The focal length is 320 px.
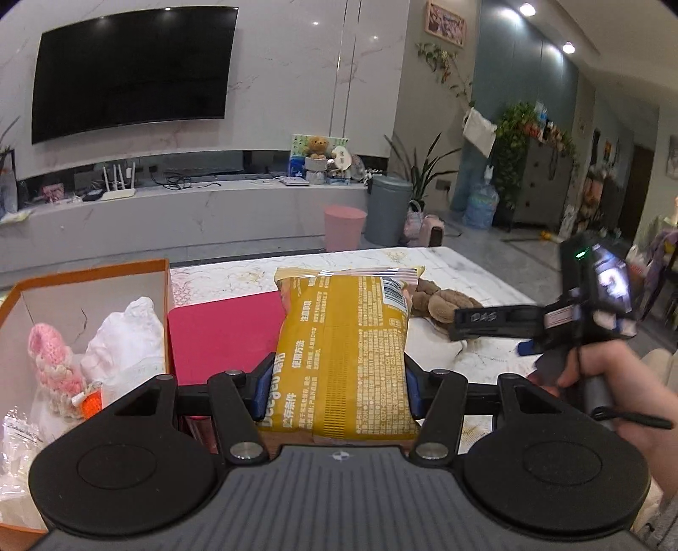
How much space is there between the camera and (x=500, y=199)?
2.534 meters

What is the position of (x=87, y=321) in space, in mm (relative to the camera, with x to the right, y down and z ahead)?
(-305, 44, 289)

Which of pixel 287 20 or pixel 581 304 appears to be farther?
pixel 287 20

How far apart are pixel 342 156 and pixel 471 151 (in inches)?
49.18

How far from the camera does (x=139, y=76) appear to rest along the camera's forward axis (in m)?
1.110

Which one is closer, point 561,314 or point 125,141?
point 561,314

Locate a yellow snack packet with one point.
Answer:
(343, 339)

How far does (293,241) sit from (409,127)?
1208 millimetres

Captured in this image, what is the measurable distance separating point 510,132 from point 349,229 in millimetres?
1900

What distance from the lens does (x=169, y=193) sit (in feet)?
4.564

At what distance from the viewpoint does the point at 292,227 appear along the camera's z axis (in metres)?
1.792

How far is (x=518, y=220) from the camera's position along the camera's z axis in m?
2.591

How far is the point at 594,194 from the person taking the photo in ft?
11.372

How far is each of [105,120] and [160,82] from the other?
0.357m

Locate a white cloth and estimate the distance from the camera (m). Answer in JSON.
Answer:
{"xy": [126, 339], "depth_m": 0.262}

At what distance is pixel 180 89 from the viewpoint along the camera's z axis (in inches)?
49.62

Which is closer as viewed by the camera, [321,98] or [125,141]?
[125,141]

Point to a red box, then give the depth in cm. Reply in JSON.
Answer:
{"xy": [224, 334], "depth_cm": 22.0}

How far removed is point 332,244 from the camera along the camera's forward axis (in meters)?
1.603

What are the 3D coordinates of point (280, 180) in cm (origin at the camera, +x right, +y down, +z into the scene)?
(-35.5, -61.4, 178.5)

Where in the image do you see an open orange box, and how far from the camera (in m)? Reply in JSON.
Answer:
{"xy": [85, 276], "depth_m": 0.273}
